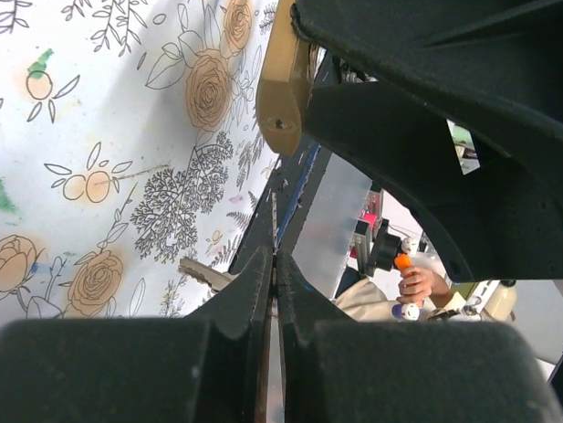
Input: Compute the depth of pixel (107, 316) in camera coordinates. In cm, please.
Output: The depth is 16.2 cm.
Input: Compute the depth of pixel (493, 162) in camera coordinates. In cm, please.
Output: The depth is 14.8 cm.
Input: Compute the depth of pixel (505, 194) in camera coordinates. In cm, please.
Output: The depth is 14.5 cm.
